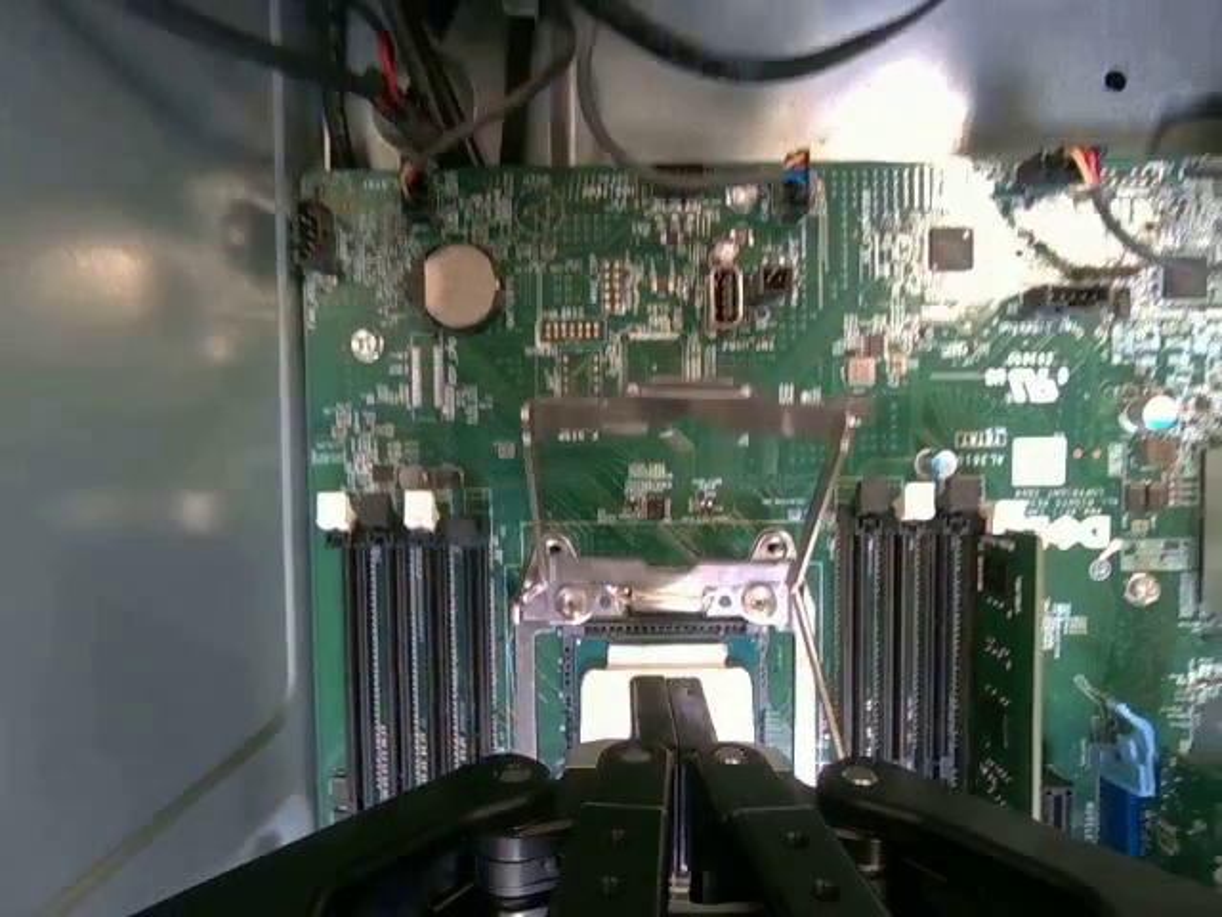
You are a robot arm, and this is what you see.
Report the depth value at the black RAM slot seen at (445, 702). 19.0 centimetres
